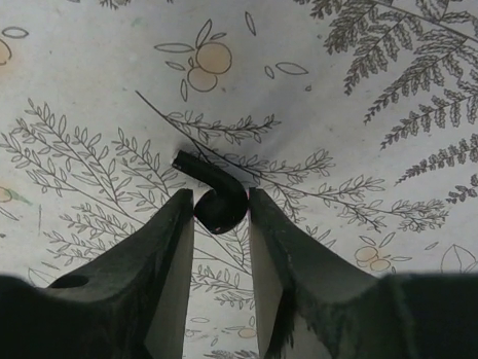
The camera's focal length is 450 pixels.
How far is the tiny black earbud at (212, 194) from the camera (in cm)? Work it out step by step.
Physical size ≈ 3.0 cm
Edges: (176, 158), (240, 222)
Size in pixels = √((240 − 176)² + (222 − 158)²) = 91 px
Distance from the camera = focal length × physical size ÷ size in pixels = 450 × 3.0 ÷ 91 = 14.8 cm
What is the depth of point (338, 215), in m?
0.163
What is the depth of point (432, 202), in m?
0.159
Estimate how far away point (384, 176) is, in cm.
15.1
